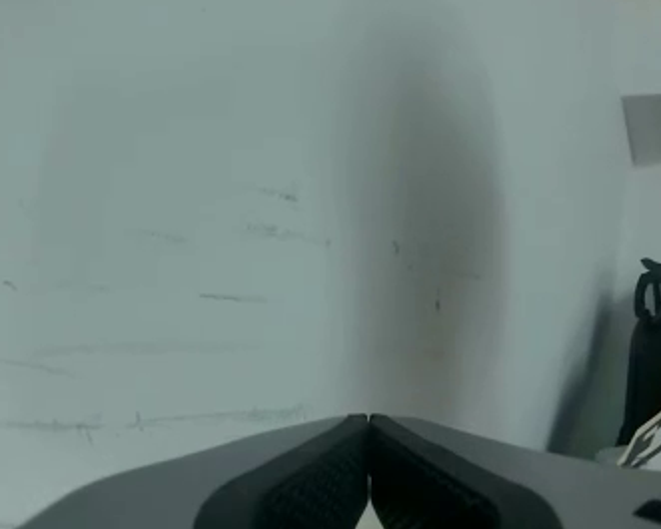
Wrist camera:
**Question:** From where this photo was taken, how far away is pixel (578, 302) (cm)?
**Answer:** 55.7 centimeters

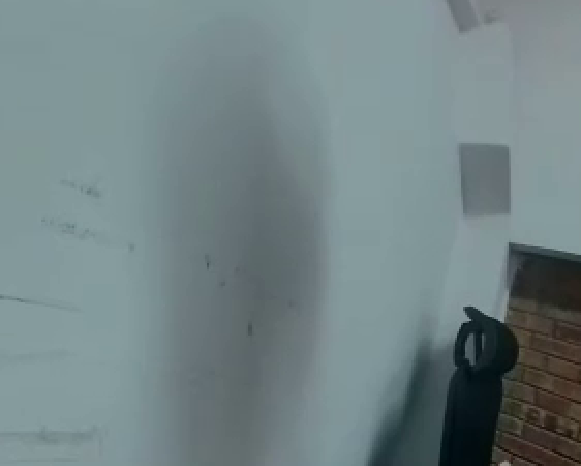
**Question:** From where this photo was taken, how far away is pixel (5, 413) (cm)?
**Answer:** 14.4 centimeters

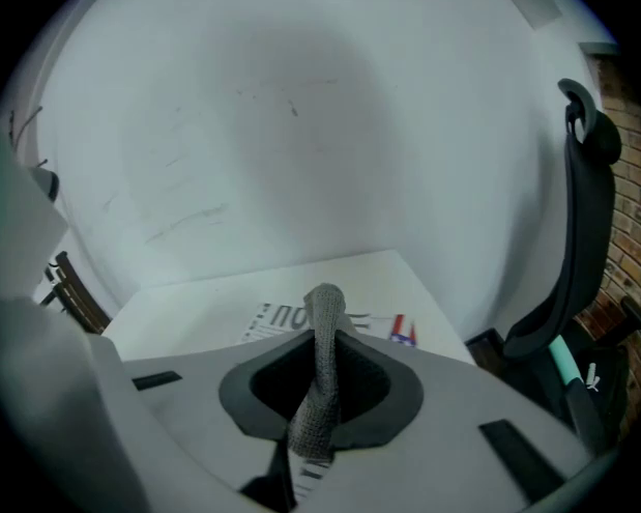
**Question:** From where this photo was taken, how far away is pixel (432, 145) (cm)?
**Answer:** 20.0 centimeters

